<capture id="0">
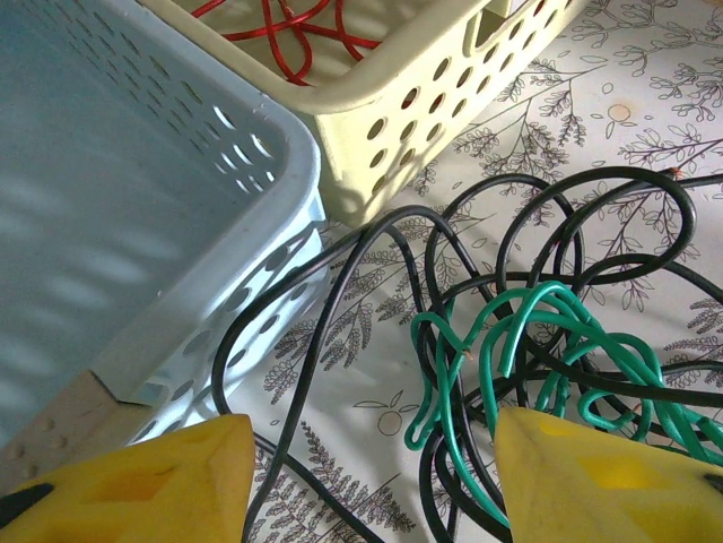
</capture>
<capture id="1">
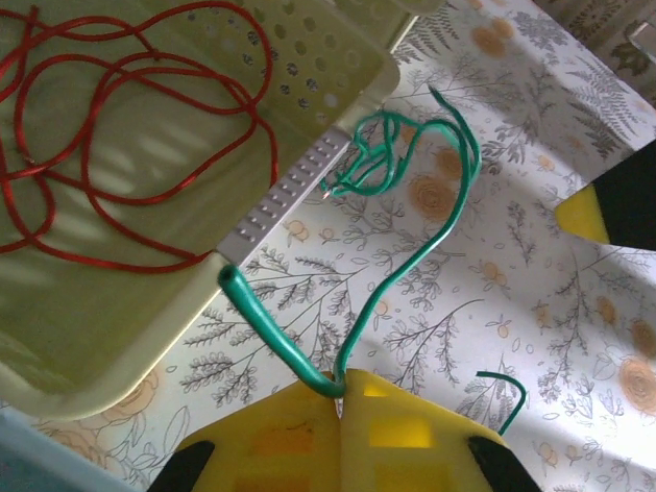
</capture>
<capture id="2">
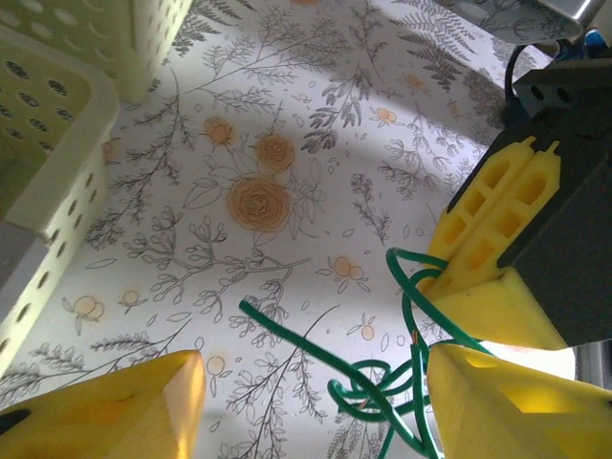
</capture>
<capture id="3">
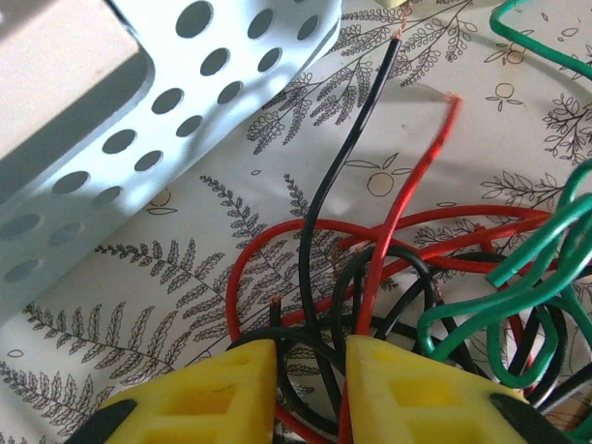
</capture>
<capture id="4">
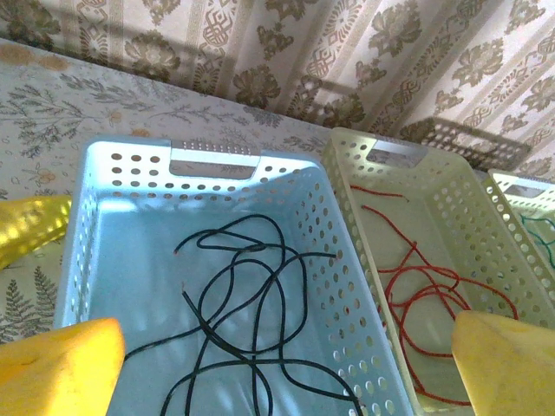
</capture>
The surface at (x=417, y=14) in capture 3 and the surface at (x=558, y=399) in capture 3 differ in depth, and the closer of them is the surface at (x=558, y=399) in capture 3.
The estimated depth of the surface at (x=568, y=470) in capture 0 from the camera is 7cm.
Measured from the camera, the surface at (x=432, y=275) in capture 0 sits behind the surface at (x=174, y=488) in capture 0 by 8cm.
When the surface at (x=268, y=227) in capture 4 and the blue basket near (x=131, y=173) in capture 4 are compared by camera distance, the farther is the surface at (x=268, y=227) in capture 4.
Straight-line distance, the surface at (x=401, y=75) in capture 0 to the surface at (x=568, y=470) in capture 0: 9cm.
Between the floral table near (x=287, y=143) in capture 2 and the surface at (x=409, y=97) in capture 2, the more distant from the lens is the surface at (x=409, y=97) in capture 2.
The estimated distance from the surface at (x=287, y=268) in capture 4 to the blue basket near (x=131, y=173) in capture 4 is 17cm.
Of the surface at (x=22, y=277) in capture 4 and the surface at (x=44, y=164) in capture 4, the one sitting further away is the surface at (x=44, y=164) in capture 4.
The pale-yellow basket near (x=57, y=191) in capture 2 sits 12cm from the camera.
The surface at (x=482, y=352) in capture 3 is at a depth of 11cm.
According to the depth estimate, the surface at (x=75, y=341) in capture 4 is 8cm from the camera.
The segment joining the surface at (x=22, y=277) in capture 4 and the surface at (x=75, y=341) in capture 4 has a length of 24cm.
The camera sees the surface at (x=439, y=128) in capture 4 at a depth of 56cm.
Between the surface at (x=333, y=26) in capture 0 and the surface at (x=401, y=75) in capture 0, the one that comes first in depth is the surface at (x=401, y=75) in capture 0.
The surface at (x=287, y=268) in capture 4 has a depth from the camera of 35cm.
